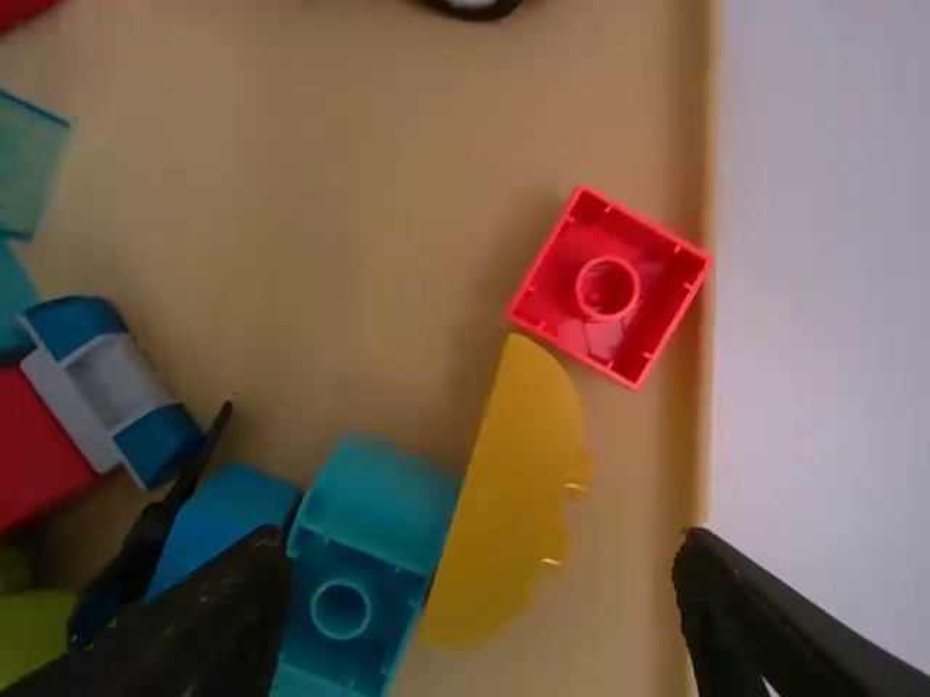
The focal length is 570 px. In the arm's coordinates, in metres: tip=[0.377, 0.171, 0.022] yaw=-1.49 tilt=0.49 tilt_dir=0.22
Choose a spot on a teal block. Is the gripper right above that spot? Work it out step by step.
Teal block: pixel (372, 543)
Where the gripper would land: (486, 532)
Offset right in the picture: about -0.024 m
Offset up in the picture: about -0.005 m
Picture right, in the arm's axes = (cos(yaw), sin(yaw)) = (cos(-1.49), sin(-1.49)) = (0.081, -0.997)
Picture up, in the arm's axes = (-sin(yaw), cos(yaw)) = (0.997, 0.081)
Move = offset right * picture right + offset up * picture up = -0.024 * (0.081, -0.997) + (-0.005) * (0.997, 0.081) = (-0.007, 0.024) m
Target = tip + move = (0.377, 0.171) + (-0.007, 0.024) = (0.370, 0.195) m
Distance to move = sqrt((-0.007)^2 + 0.024^2) = 0.025 m
Lined up (within 0.02 m)? 0.025 >= 0.02, so no
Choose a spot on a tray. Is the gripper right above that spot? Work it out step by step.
Tray: pixel (362, 189)
Where the gripper would land: (486, 532)
Offset right in the picture: about -0.031 m
Offset up in the picture: about 0.077 m
Picture right, in the arm's axes = (cos(yaw), sin(yaw)) = (cos(-1.49), sin(-1.49)) = (0.081, -0.997)
Picture up, in the arm's axes = (-sin(yaw), cos(yaw)) = (0.997, 0.081)
Move = offset right * picture right + offset up * picture up = -0.031 * (0.081, -0.997) + 0.077 * (0.997, 0.081) = (0.074, 0.037) m
Target = tip + move = (0.377, 0.171) + (0.074, 0.037) = (0.451, 0.208) m
Distance to move = sqrt(0.074^2 + 0.037^2) = 0.083 m
Lined up (within 0.02 m)? 0.083 >= 0.02, so no
